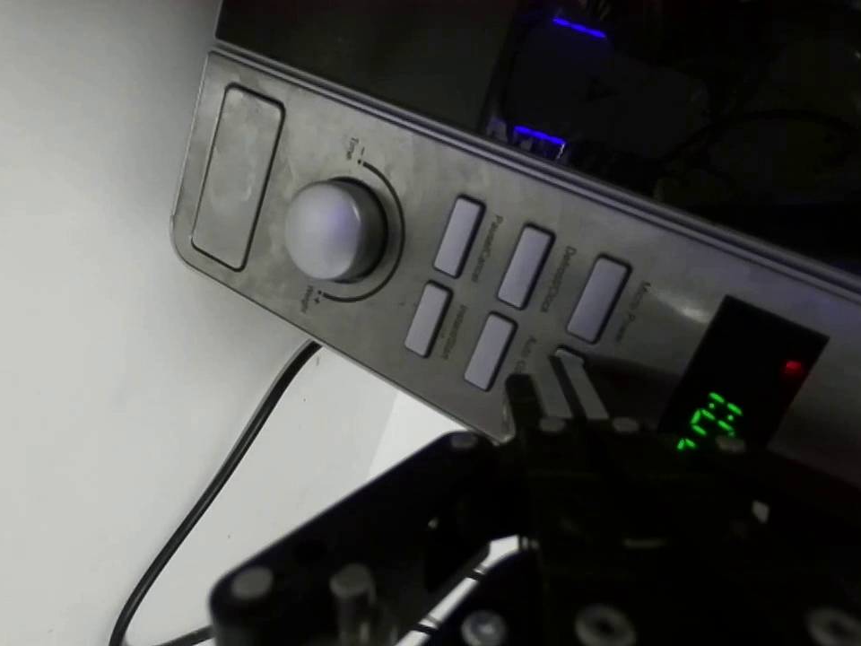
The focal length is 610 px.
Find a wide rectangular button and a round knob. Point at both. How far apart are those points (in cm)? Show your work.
Wide rectangular button: at (496, 337), depth ~ 17.5 cm
Round knob: at (336, 222), depth ~ 18.1 cm
Offset across the image ~ 5.7 cm
Depth offset = 18.1 - 17.5 = 0.6 cm
Distance = sqrt(offset across the image**2 + depth offset**2) = sqrt(5.7**2 + 0.6**2) = 5.7 cm
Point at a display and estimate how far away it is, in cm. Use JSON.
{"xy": [759, 351], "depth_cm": 14.7}
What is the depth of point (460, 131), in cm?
17.3
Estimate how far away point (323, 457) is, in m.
0.466
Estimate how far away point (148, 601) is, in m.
0.352
